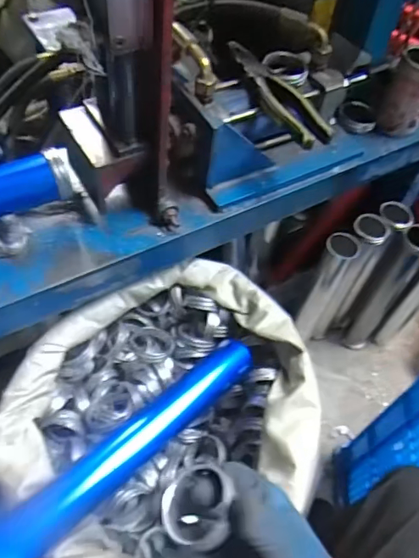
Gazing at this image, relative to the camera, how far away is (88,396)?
0.63 metres

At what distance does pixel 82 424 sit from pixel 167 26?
44.9cm

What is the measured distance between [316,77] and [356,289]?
43.5 centimetres

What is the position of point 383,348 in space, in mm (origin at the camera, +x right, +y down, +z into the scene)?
(390, 157, 1087)

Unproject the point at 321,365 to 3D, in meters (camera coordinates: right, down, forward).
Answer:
(0.250, 0.192, 1.081)

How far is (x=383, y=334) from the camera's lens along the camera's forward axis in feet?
3.55

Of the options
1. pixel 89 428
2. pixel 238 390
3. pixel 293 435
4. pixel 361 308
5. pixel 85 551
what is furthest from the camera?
pixel 361 308

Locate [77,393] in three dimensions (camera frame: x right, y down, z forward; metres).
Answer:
(-0.173, 0.151, 0.638)

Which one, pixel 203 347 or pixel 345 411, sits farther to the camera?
pixel 345 411

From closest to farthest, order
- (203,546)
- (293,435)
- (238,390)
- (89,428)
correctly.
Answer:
1. (203,546)
2. (293,435)
3. (89,428)
4. (238,390)

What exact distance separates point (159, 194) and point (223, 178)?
0.09 metres

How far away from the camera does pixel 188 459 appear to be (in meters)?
0.63

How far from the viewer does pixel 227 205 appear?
0.62 meters

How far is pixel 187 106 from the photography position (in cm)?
55.9

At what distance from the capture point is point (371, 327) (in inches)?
41.40

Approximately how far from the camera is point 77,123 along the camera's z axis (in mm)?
539

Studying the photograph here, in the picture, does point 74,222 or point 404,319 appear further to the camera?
point 404,319

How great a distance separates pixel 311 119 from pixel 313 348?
63.8cm

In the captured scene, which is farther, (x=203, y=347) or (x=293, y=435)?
(x=203, y=347)

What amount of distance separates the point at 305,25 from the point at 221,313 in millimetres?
375

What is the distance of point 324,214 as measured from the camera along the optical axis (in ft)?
3.47

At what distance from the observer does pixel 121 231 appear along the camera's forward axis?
0.59 meters

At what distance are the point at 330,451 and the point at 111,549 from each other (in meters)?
0.61
